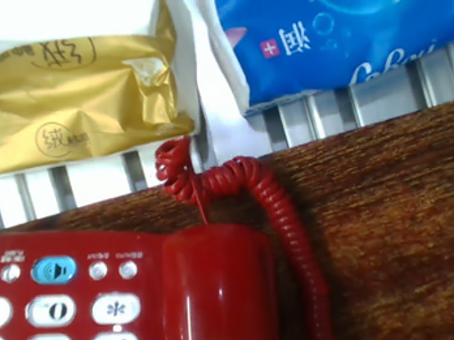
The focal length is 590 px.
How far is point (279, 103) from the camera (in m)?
0.312
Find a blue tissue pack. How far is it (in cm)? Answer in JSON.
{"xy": [313, 44], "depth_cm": 28.0}
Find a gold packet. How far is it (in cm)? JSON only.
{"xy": [69, 99], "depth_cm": 28.4}
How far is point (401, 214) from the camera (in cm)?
31.3
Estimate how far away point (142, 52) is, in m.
0.265
